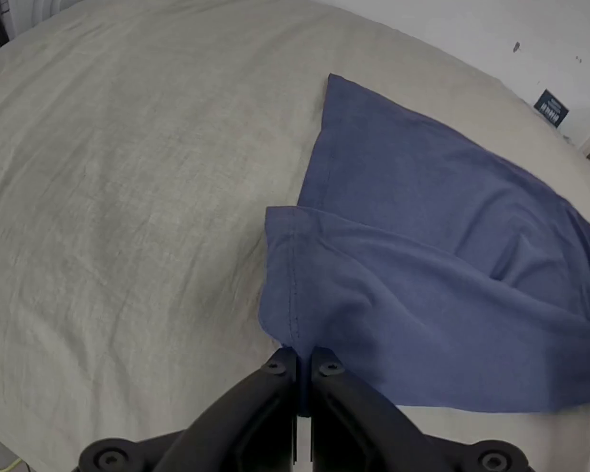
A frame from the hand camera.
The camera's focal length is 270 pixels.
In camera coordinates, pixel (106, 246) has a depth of 16.4 cm.
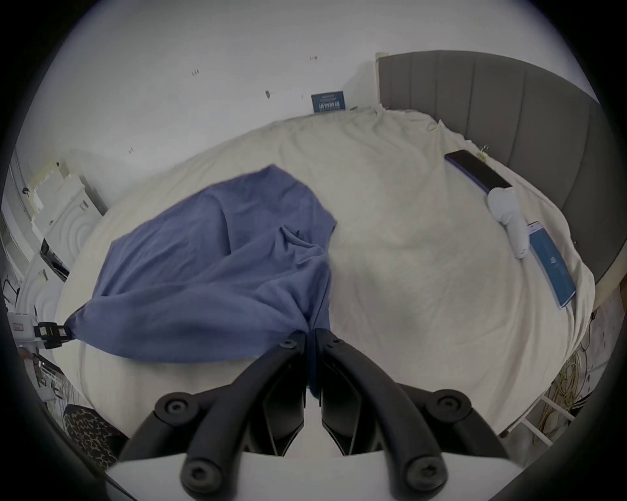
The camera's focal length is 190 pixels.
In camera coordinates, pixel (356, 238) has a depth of 22.6 cm.
